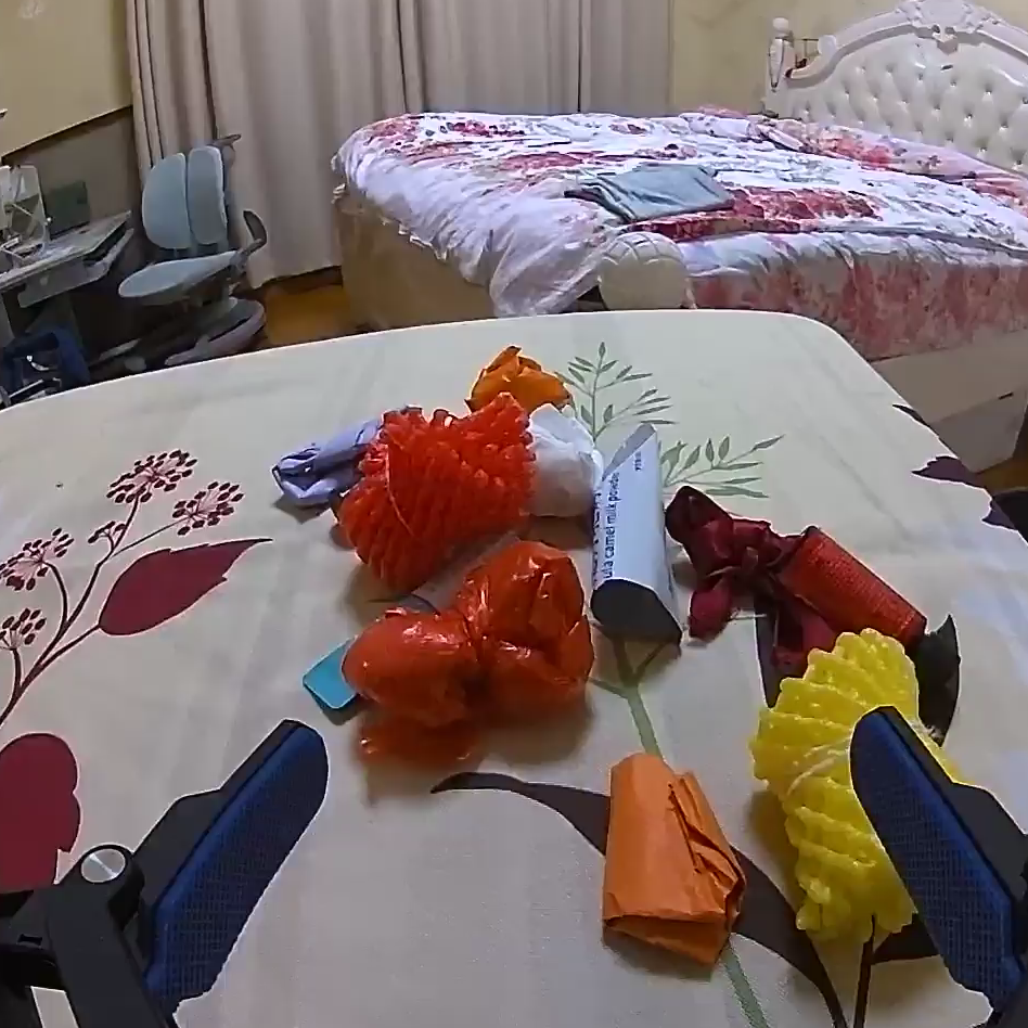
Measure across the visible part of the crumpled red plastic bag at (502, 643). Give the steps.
True span ≈ 6.9 cm
Endpoints: (371, 710), (585, 602)
Apparent span = sqrt((585 - 371)^2 + (710 - 602)^2) = 240 px
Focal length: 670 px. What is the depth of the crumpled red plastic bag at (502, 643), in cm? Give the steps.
Depth = focal length * true span / apparent span = 670 * 6.9 / 240 = 19.3 cm
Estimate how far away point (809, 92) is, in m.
2.31
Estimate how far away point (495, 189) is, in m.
0.92
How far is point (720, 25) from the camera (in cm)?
260.6
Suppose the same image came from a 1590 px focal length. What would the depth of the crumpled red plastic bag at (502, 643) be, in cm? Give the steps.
Depth = focal length * true span / apparent span = 1590 * 6.9 / 240 = 45.7 cm
